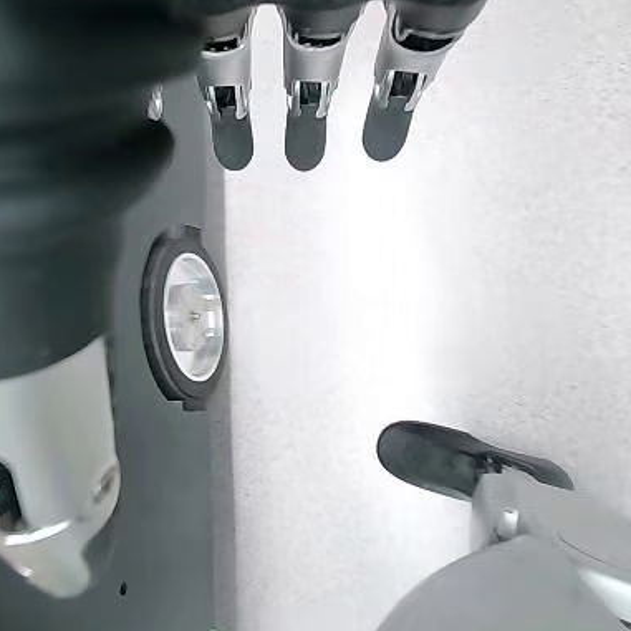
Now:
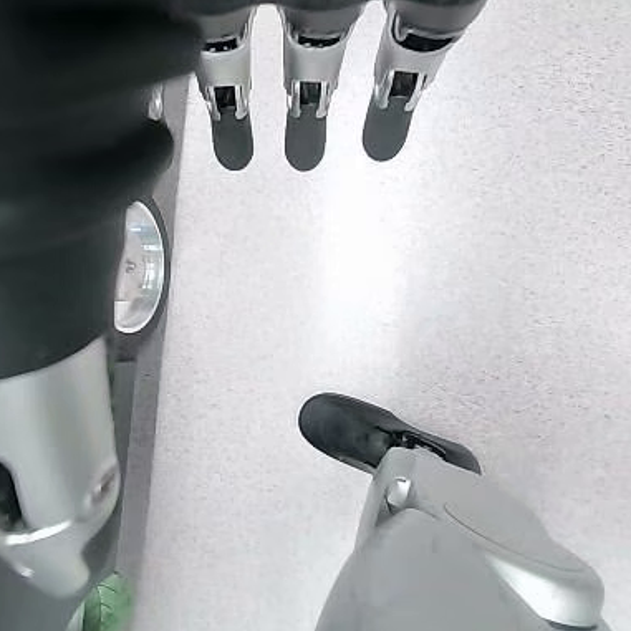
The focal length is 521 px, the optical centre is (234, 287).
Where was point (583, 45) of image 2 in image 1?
[602, 54]
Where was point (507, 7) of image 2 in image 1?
[520, 29]
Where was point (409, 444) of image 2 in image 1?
[497, 466]
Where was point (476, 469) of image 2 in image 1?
[568, 484]
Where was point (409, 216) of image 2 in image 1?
[456, 237]
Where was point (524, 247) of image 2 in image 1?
[577, 253]
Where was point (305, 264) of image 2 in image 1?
[359, 296]
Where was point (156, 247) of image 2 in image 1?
[214, 296]
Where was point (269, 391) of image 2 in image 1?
[341, 426]
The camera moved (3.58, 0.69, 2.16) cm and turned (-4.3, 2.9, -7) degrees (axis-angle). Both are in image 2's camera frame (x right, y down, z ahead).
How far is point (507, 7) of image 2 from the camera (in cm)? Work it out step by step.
Same point in image 1: (520, 29)
Lens distortion: small
Without the rotation = (520, 29) rotated by (4.3, -2.9, 7) degrees = (528, 23)
Disparity in x = 528 - 507 = 21 px
Pixels from centre = 528 - 234 = 294 px
Depth = (focal length × move right - pixels from centre × move ahead) / disparity = (521 × 3.58 - 294 × 2.16) / 21 = (1865.18 - 635.04) / 21 = 1230.14 / 21 = 58.6 cm
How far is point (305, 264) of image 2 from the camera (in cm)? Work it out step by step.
Same point in image 1: (359, 296)
Lens distortion: small
Without the rotation = (359, 296) rotated by (4.3, -2.9, 7) degrees = (332, 270)
Disparity in x = 332 - 305 = 27 px
Pixels from centre = 332 - 234 = 98 px
Depth = (focal length × move right - pixels from centre × move ahead) / disparity = (521 × 3.58 - 98 × 2.16) / 27 = (1865.18 - 211.68) / 27 = 1653.5 / 27 = 61.2 cm
